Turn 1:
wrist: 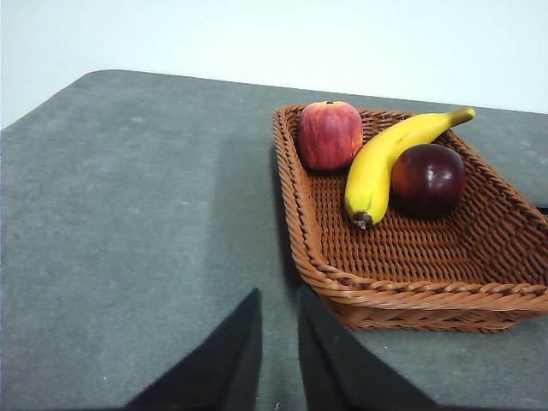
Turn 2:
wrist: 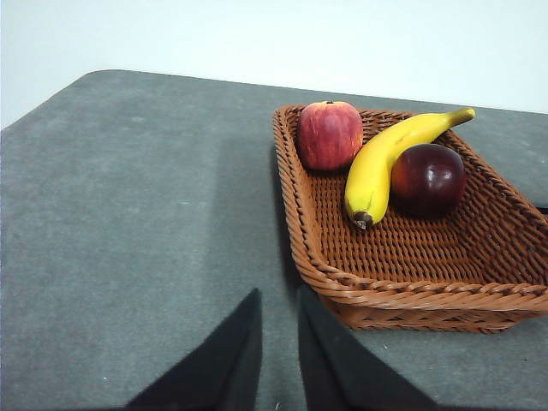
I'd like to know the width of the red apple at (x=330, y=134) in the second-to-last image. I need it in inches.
2.6
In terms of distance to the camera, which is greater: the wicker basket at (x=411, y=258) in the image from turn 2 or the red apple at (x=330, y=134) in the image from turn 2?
red apple
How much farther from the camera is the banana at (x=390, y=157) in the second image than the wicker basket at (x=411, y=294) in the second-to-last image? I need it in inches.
6.5
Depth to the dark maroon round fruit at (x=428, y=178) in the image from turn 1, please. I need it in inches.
13.2
